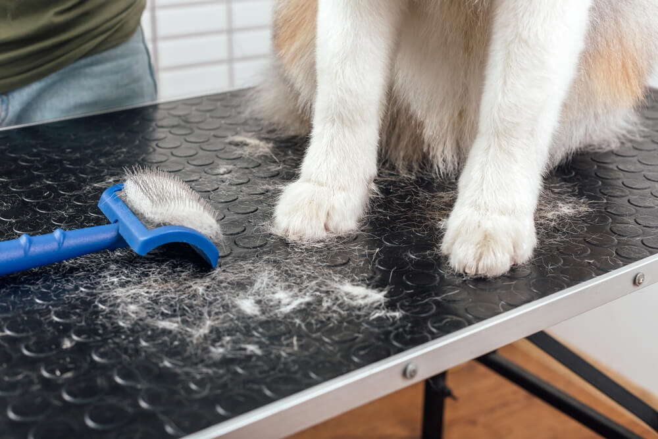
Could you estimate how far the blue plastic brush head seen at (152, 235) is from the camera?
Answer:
around 715mm
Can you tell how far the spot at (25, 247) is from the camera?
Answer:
around 723mm
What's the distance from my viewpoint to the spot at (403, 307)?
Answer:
around 720mm
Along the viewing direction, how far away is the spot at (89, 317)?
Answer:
around 699mm
